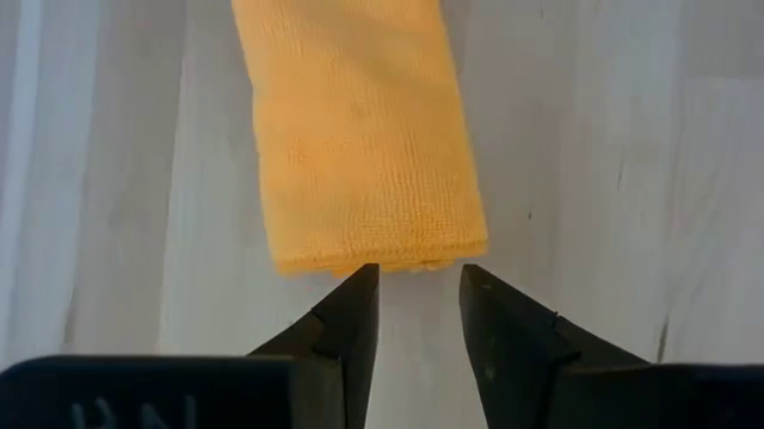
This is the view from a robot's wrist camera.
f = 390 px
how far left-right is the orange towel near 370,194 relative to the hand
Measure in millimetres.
15 mm to the left

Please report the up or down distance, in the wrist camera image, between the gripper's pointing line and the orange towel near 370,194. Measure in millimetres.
16 mm up

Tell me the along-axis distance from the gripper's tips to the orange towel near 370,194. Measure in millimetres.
about 36 mm

